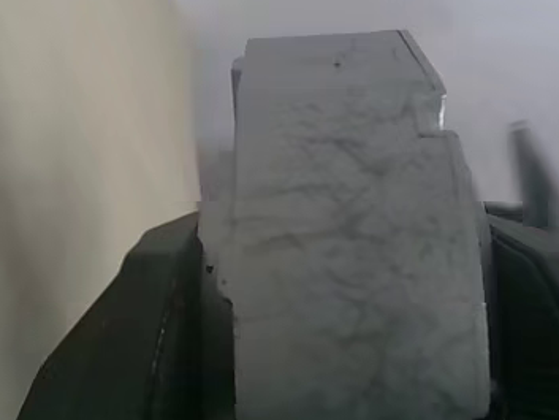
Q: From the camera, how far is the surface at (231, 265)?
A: Roughly 7.4 centimetres.
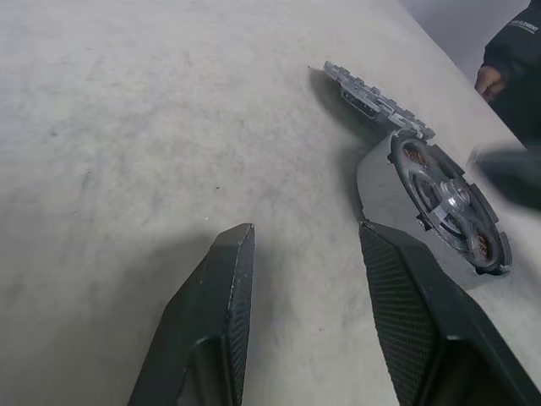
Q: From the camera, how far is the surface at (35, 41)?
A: Roughly 12.0 centimetres.
